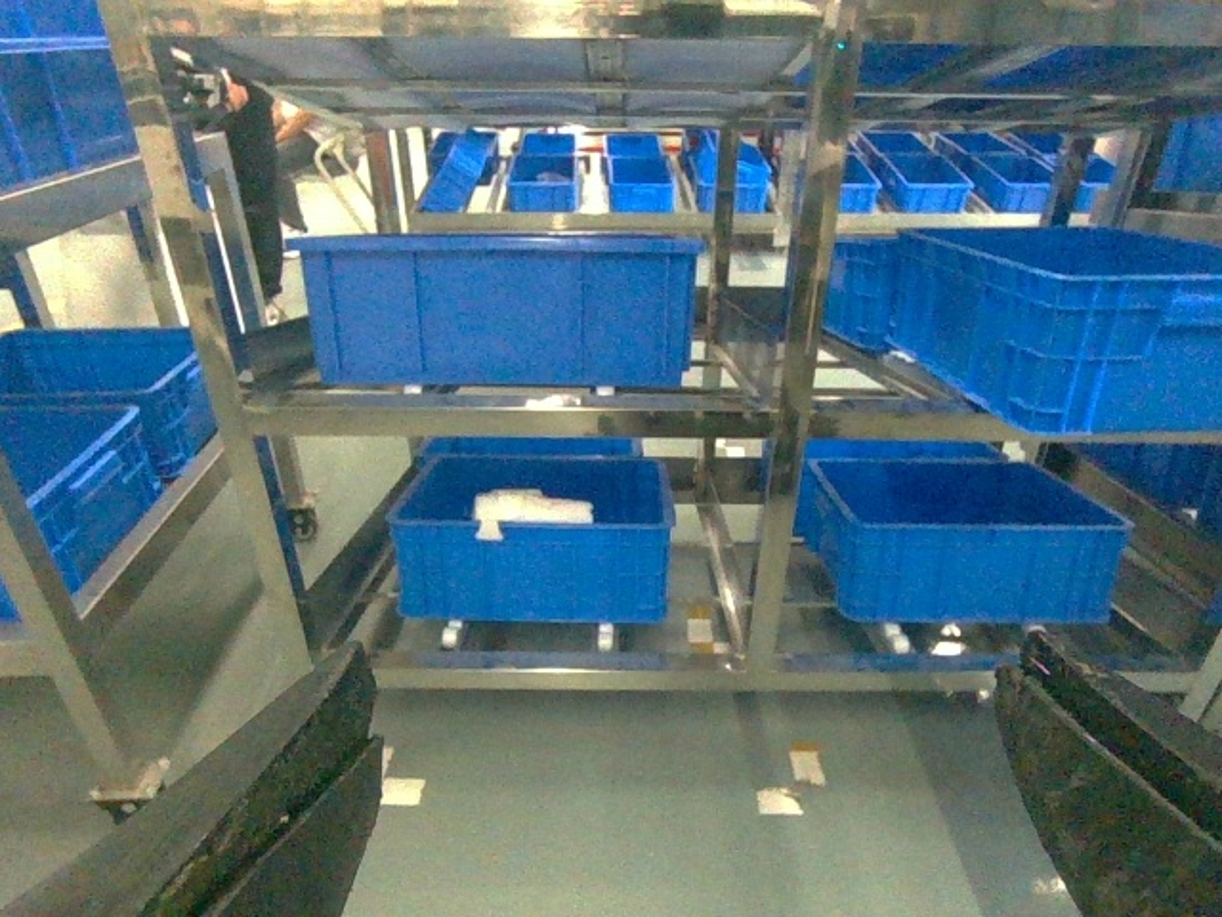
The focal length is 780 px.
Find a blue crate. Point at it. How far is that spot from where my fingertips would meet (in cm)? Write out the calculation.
Where the fingertips would meet: at (698, 652), depth: about 10.0 cm
Blue crate: at (596, 574), depth: about 114.9 cm
Forward = object depth - fingertip depth = 114.9 - 10.0 = 104.9 cm
Right of the fingertips: about -5.9 cm
Down from the fingertips: about 12.1 cm
Straight-line distance = sqrt(forward^2 + right^2 + down^2) = sqrt(104.9^2 + (-5.9)^2 + 12.1^2) = 105.8 cm
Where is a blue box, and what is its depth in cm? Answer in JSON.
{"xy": [927, 543], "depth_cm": 113.8}
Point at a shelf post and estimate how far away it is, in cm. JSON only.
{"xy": [837, 39], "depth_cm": 71.6}
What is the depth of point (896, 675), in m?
1.100
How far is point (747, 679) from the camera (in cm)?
110.0
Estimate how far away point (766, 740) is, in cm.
132.9
